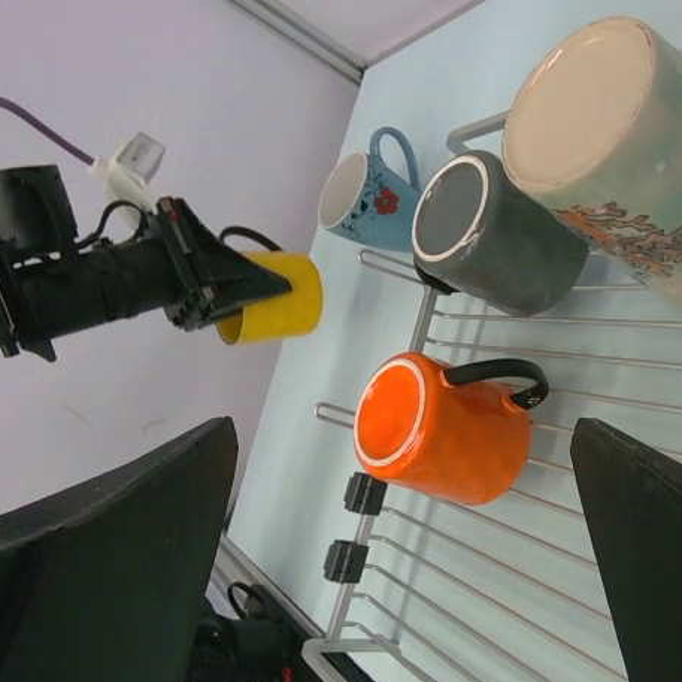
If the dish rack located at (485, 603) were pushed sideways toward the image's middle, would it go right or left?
left
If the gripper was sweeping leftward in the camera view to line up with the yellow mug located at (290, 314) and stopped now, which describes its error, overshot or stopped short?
stopped short
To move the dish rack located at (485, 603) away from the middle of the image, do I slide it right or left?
right
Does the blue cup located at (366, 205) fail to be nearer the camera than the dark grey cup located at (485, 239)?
yes
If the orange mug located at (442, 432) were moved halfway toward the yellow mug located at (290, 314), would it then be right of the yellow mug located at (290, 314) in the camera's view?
yes
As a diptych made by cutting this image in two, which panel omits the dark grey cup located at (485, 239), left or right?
left
